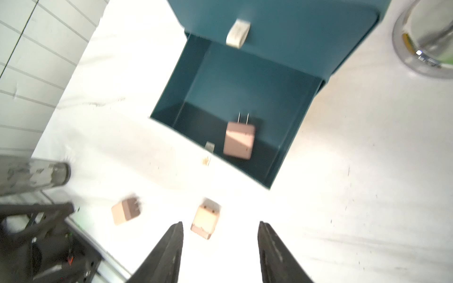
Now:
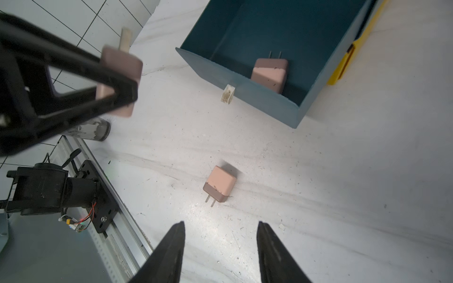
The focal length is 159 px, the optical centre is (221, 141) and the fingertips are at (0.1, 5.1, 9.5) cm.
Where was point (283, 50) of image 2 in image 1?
[250, 110]
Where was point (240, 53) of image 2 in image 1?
[209, 104]
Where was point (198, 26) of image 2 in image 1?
[167, 90]
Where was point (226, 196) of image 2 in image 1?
[211, 233]
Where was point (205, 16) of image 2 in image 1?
[173, 79]
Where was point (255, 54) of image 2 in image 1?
[224, 109]
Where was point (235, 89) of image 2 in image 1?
[211, 156]
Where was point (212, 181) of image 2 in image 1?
[199, 222]
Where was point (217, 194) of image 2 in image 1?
[205, 234]
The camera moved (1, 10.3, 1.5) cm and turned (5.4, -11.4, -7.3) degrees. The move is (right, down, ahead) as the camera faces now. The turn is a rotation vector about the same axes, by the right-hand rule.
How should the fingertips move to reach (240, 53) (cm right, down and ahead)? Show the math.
Same point in image 1: (209, 104)
Lens distortion: small
With the camera's turn undone = (209, 104) rotated by (-5.4, 11.4, 7.3) degrees = (244, 120)
Disparity in y = 120 - 53 = 67 px
Pixels from centre = 120 - 141 = -21 px
Depth = (focal length * move down - pixels from centre * move ahead) / disparity = (159 * 10.3 - (-21) * 1.5) / 67 = (1637.7 - (-31.5)) / 67 = 1669.2 / 67 = 24.9 cm
Right of the camera ≈ 3.1 cm
Down from the camera ≈ -12.9 cm
Offset = (right, down, depth) - fingertips = (3.1, -12.9, 24.9) - (0.1, 5.1, 9.5) = (3.0, -18.0, 15.4) cm
Is that point where the fingertips would close? no
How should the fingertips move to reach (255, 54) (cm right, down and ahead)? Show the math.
Same point in image 1: (224, 109)
Lens distortion: small
With the camera's turn undone = (224, 109) rotated by (-5.4, 11.4, 7.3) degrees = (259, 126)
Disparity in y = 126 - 54 = 72 px
Pixels from centre = 126 - 141 = -15 px
Depth = (focal length * move down - pixels from centre * move ahead) / disparity = (159 * 10.3 - (-15) * 1.5) / 72 = (1637.7 - (-22.5)) / 72 = 1660.2 / 72 = 23.1 cm
Right of the camera ≈ 4.9 cm
Down from the camera ≈ -11.9 cm
Offset = (right, down, depth) - fingertips = (4.9, -11.9, 23.1) - (0.1, 5.1, 9.5) = (4.8, -17.0, 13.6) cm
Is that point where the fingertips would close? no
